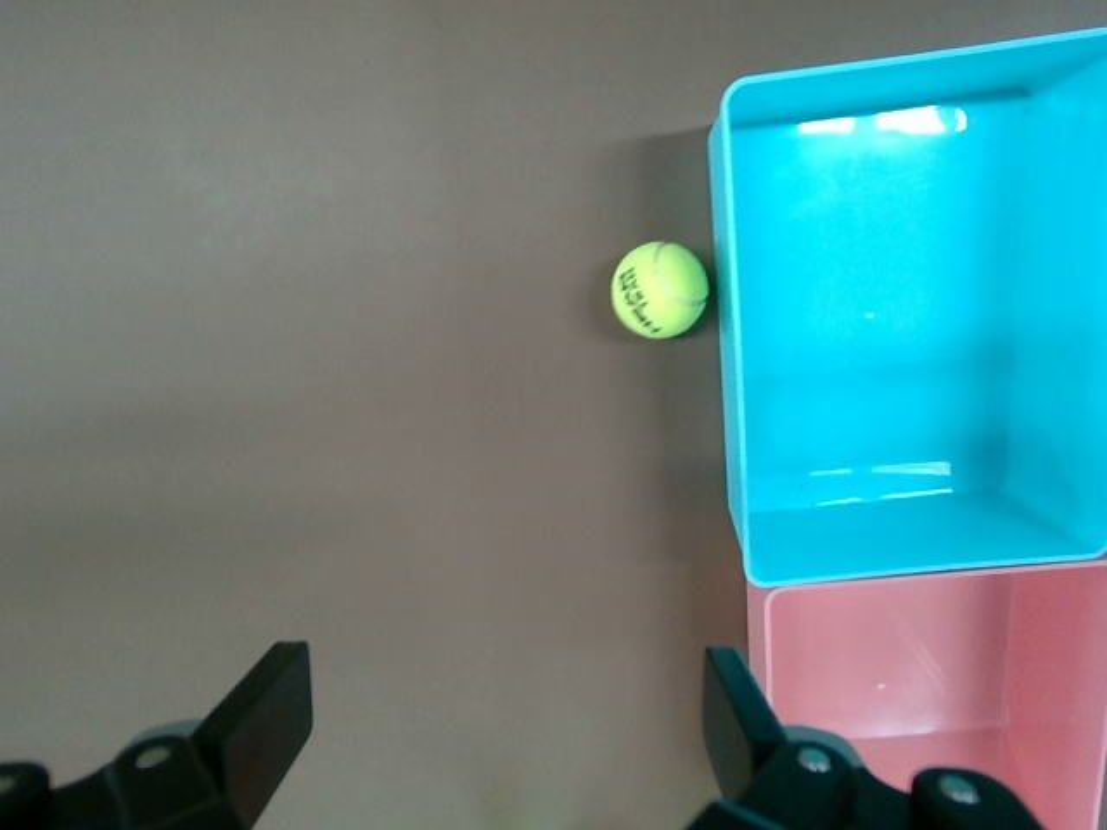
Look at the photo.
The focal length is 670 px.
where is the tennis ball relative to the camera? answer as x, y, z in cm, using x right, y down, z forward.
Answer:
(6.7, -8.8, 44.1)
